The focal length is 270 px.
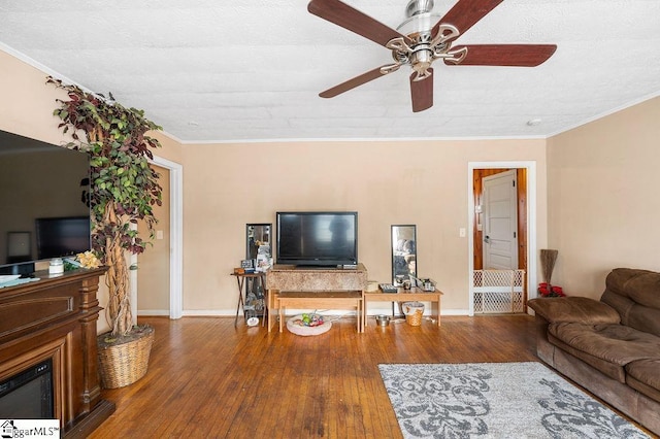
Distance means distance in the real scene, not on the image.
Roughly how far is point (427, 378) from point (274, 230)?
248 centimetres

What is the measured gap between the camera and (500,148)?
3.78 meters

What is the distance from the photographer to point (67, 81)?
7.12 ft

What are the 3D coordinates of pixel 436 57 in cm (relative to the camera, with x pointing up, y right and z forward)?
(83, 55, 140)

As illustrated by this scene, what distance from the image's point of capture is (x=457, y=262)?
3.79 metres

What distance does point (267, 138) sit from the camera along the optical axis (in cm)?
377

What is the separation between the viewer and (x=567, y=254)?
11.1ft

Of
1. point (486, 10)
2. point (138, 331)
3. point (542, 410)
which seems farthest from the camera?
point (138, 331)

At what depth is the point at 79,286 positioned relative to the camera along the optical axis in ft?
5.75

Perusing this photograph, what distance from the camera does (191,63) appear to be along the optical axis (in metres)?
1.98

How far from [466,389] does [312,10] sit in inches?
105

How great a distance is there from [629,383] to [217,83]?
3648 mm

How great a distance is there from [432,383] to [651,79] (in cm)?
308

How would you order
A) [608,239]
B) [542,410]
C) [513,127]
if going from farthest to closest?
[513,127], [608,239], [542,410]

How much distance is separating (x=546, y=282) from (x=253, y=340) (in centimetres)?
376

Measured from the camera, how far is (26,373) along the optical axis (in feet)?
4.82

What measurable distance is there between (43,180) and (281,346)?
7.69 ft

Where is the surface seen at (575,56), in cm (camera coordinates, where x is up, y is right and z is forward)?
(115, 174, 193)

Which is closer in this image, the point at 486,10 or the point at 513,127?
the point at 486,10

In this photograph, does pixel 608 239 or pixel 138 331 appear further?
pixel 608 239

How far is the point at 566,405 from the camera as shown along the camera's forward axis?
1.94m

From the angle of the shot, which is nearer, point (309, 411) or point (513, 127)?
point (309, 411)

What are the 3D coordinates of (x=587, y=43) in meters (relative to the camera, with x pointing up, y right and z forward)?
(1.15, 1.69, 1.80)
